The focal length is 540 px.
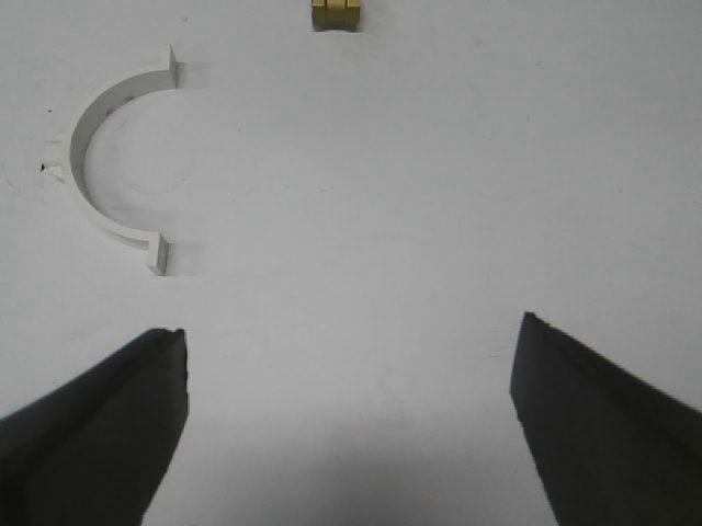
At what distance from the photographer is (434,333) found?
0.324 meters

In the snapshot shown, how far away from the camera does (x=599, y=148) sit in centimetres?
37.4

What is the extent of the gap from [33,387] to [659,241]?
0.388 m

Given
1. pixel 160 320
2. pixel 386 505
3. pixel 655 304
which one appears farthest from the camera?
pixel 655 304

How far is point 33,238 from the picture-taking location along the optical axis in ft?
1.068

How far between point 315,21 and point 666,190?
0.880 ft

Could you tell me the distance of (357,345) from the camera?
12.55 inches

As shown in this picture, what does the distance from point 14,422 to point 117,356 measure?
0.87 inches

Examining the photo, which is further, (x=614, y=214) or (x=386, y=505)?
(x=614, y=214)

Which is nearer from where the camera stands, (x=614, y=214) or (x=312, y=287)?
(x=312, y=287)

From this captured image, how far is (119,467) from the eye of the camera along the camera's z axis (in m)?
0.084

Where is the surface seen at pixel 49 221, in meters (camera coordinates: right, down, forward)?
(-0.184, -0.010, 0.330)

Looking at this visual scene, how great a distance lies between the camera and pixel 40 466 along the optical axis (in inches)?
2.57

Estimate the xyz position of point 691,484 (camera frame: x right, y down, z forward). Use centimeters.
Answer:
(4.1, 3.0, 6.5)

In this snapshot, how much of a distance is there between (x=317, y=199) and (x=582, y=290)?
0.177 m

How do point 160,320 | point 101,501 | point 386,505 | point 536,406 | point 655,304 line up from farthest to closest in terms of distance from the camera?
point 655,304, point 160,320, point 386,505, point 536,406, point 101,501

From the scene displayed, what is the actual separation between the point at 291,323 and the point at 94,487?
243 mm

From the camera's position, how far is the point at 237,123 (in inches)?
14.19

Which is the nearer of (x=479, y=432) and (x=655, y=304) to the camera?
(x=479, y=432)

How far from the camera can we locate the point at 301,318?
0.322 meters

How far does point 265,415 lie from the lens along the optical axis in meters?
0.303

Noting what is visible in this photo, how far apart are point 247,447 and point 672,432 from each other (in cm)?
26.3

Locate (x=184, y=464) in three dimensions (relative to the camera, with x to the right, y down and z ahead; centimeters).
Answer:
(-9.0, 12.1, 29.2)
